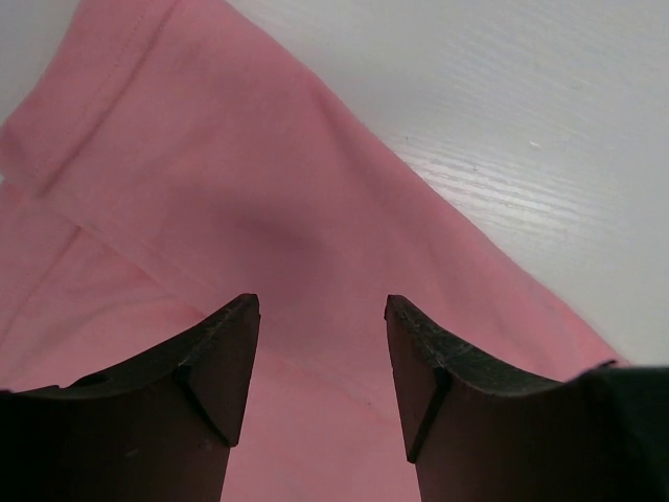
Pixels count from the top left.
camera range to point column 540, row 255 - 0.204 m
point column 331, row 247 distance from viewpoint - 0.187 m
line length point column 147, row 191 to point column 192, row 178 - 0.020 m
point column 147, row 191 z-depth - 0.170 m
